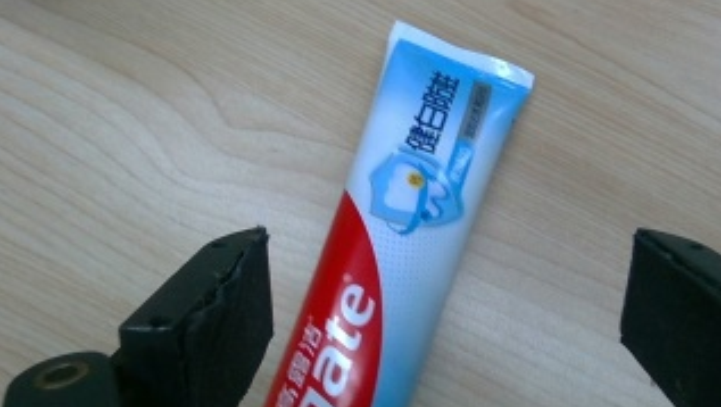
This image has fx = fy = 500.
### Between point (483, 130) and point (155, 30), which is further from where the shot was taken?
point (155, 30)

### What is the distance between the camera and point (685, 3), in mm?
208mm

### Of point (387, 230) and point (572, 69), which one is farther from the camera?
point (572, 69)

